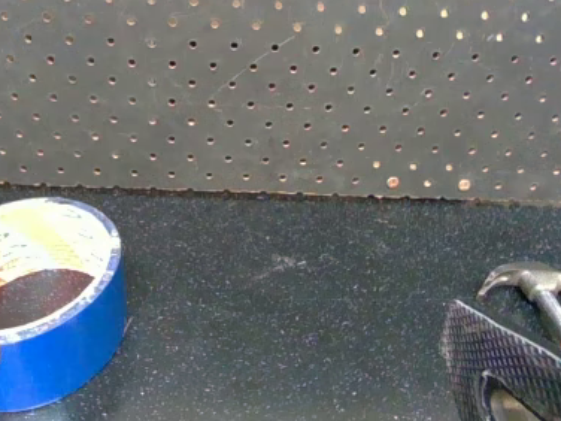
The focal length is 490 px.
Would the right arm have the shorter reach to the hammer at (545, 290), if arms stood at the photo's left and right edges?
yes
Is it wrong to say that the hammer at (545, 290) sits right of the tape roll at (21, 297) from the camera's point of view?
no
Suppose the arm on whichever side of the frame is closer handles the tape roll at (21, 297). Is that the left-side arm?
yes
